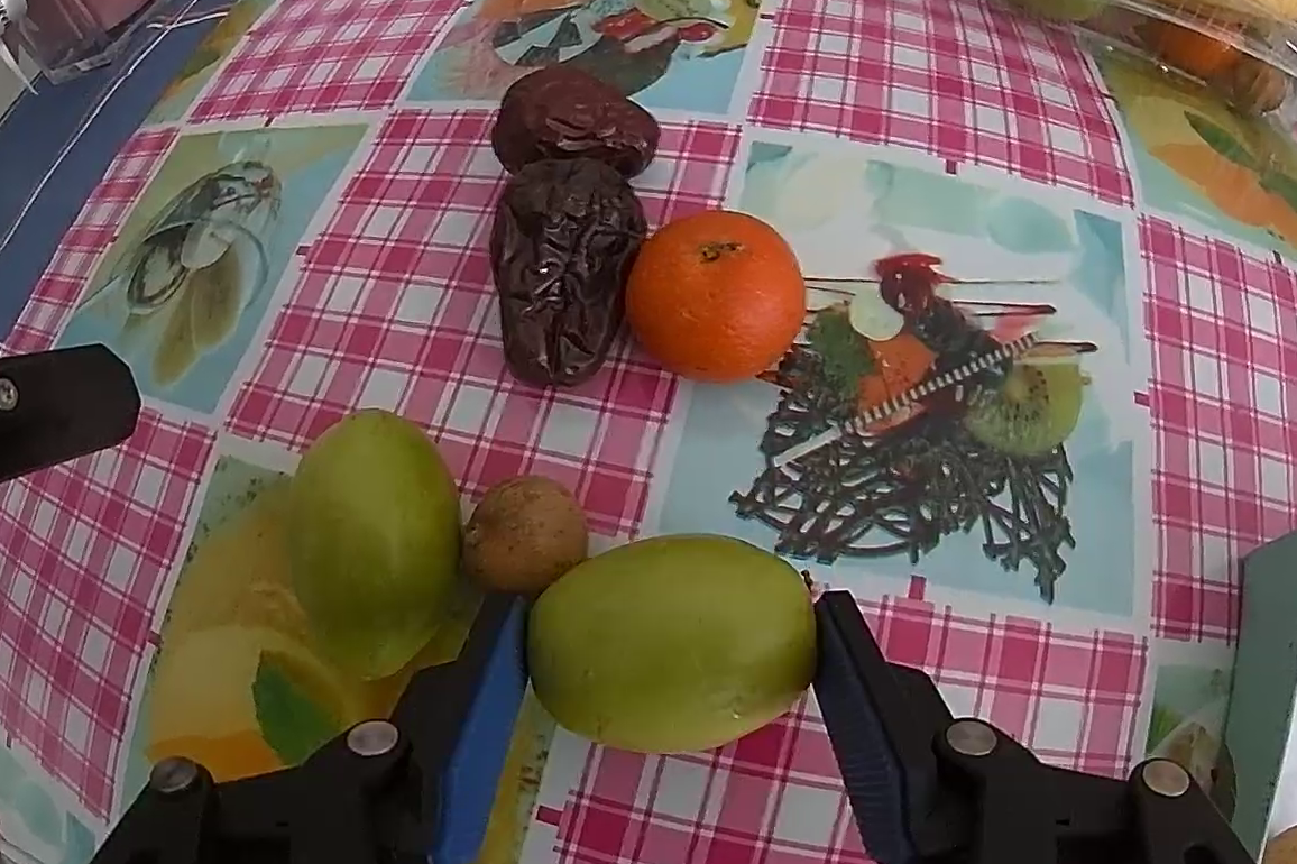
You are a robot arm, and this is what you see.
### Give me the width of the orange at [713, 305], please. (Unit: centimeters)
Somewhere near 3.8 cm.

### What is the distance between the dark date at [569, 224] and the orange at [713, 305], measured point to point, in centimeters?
Around 3.9 cm, point to point.

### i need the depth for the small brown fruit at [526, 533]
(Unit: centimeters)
The camera is 12.7 cm from the small brown fruit at [526, 533].

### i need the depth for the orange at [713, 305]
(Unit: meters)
Somewhere near 0.137 m.

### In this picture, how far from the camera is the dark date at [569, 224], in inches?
It's about 5.8 in away.

